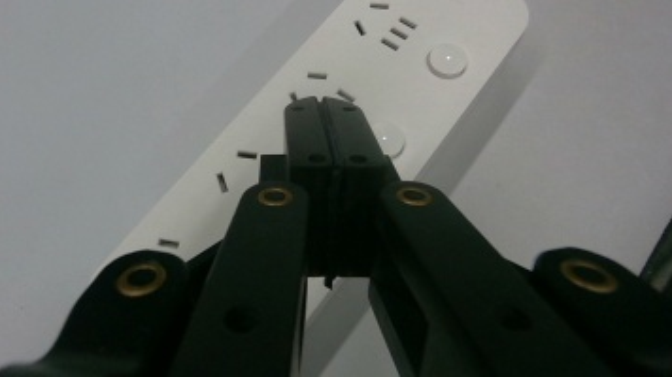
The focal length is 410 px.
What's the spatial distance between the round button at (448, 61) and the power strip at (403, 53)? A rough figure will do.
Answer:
2 centimetres
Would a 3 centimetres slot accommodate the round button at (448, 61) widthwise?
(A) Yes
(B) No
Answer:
A
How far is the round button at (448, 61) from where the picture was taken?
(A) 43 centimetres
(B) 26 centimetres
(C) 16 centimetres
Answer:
C
